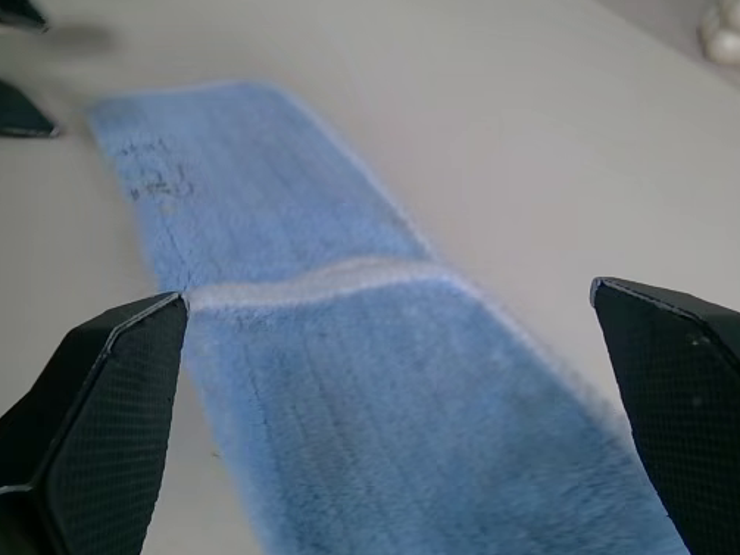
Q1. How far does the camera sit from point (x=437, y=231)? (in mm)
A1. 277

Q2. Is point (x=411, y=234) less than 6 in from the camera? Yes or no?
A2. no

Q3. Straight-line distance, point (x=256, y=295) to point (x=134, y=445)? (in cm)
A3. 15.1

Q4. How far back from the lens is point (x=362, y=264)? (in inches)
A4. 9.6

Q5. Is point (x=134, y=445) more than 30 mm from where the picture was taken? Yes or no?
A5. yes

